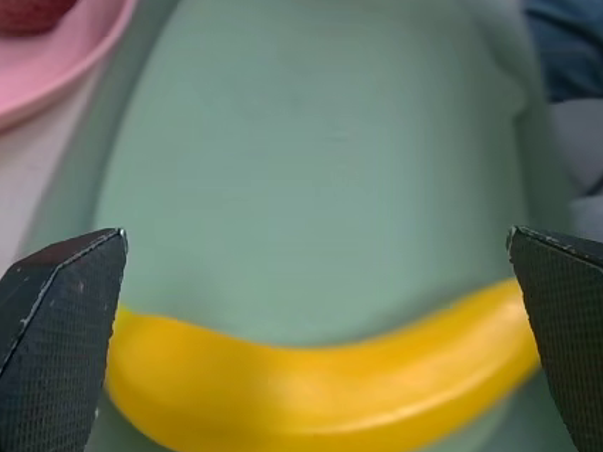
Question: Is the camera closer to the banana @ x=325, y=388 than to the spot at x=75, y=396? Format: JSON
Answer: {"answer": false}

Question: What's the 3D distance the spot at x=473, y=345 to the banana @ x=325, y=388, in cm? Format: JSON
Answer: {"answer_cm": 4.8}

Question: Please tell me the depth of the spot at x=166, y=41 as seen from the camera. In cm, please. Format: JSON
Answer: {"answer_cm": 25.6}

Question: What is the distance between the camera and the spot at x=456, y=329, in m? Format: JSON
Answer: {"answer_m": 0.174}

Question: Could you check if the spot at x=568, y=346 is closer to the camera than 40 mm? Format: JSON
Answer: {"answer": false}

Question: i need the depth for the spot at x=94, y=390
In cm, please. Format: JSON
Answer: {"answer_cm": 8.4}

